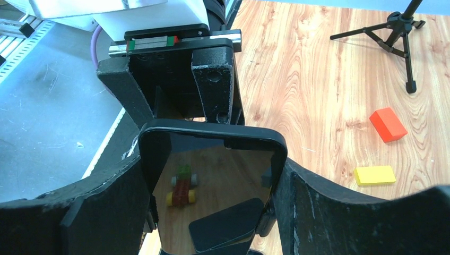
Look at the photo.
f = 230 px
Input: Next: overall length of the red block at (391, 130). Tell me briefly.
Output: Maybe 5.4 centimeters.
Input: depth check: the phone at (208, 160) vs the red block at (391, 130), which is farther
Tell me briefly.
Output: The red block, by depth.
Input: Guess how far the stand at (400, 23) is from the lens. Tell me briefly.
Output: 39.8 centimeters, roughly.
